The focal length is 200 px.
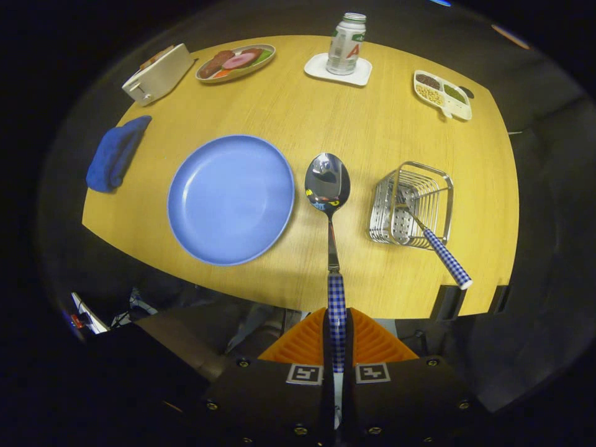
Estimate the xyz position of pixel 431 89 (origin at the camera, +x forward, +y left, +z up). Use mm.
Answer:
(264, -268, 351)

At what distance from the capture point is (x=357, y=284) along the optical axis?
276 millimetres

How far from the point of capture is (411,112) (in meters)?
0.283

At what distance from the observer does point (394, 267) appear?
0.272 m

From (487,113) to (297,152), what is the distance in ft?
1.788

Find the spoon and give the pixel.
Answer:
[329, 205]

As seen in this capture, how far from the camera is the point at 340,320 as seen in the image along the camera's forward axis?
115 millimetres

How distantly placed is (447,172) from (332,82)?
30.8 centimetres

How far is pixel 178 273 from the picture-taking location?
30.2cm

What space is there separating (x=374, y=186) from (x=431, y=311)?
0.279 meters

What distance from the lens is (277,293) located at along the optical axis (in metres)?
0.284

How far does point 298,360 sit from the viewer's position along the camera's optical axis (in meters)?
0.074

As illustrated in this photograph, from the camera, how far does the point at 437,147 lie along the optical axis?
0.901 feet

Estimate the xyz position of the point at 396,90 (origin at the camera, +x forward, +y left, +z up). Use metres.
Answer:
(0.289, -0.183, 0.326)

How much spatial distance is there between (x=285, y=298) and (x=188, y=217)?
210 mm
